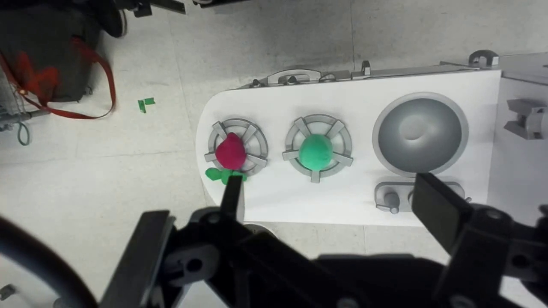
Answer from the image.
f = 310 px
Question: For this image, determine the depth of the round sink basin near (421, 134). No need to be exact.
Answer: 62 centimeters

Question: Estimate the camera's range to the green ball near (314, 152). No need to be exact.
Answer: 58 centimeters

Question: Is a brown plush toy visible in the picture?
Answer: No, there is none.

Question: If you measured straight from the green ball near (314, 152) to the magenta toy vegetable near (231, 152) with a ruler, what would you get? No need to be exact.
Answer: 17 centimeters

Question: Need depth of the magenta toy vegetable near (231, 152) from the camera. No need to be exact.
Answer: 64 centimeters

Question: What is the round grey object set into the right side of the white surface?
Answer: A sink basin.

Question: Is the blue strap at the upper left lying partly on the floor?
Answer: The strap there is red, not blue; it does lie partly on the floor.

